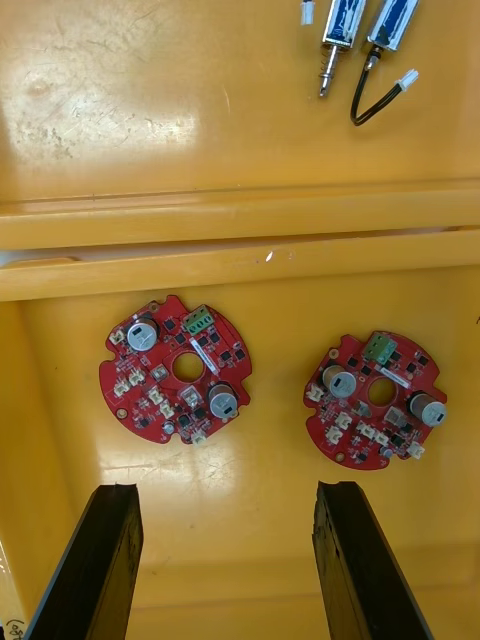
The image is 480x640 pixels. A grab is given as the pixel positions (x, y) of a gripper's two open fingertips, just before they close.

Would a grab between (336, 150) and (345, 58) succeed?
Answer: No

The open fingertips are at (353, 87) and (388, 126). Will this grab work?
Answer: Yes

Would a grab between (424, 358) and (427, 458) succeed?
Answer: Yes

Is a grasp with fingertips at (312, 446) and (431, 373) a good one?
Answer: Yes

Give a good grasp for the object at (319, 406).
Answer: [[346, 470], [438, 375]]

